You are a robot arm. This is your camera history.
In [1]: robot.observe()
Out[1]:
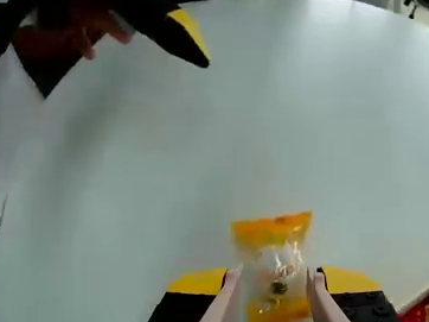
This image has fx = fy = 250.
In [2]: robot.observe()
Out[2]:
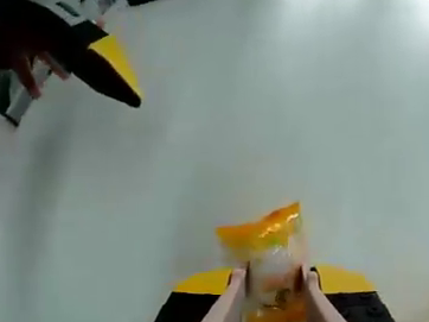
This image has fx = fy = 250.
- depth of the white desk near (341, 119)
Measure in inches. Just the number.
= 7.0
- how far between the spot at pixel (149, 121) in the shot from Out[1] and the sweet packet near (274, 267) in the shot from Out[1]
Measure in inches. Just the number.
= 6.7
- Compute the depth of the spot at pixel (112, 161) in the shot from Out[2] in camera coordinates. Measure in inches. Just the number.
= 7.6
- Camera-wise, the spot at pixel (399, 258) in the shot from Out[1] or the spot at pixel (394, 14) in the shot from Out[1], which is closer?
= spot at pixel (399, 258) in the shot from Out[1]
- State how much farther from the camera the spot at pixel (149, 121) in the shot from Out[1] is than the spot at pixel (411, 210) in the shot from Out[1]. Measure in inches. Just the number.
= 3.1
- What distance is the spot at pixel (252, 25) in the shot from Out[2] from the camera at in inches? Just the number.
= 10.4
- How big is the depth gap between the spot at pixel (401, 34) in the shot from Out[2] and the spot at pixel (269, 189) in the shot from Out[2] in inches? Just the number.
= 2.9
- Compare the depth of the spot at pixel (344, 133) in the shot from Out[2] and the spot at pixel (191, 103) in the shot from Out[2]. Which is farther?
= spot at pixel (191, 103) in the shot from Out[2]
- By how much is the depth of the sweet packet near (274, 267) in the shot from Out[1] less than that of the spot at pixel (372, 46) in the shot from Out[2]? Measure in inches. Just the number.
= 3.3
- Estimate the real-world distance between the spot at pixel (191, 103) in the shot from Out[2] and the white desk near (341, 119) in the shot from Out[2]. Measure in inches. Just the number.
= 4.9
